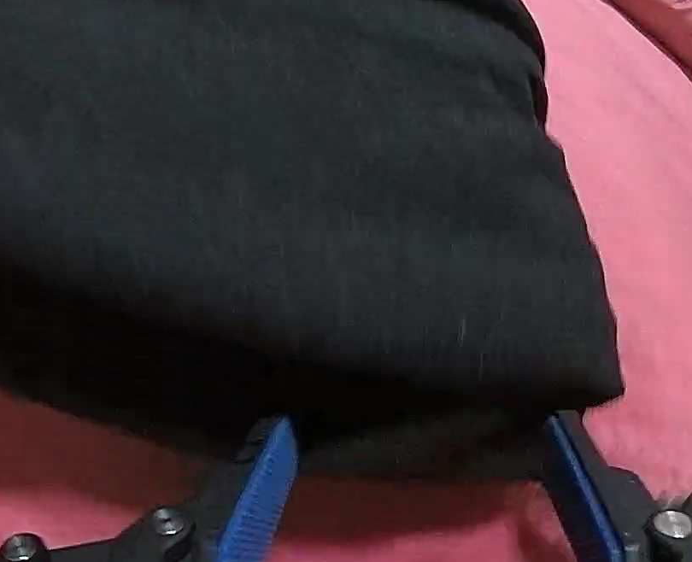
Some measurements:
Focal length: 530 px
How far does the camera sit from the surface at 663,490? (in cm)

28.5 cm

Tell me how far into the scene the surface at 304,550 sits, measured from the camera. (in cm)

17.7 cm

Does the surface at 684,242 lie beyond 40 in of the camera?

no

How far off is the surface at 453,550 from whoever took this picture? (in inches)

8.0 in

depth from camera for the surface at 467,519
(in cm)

21.3 cm

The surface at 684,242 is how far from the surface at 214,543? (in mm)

546 mm

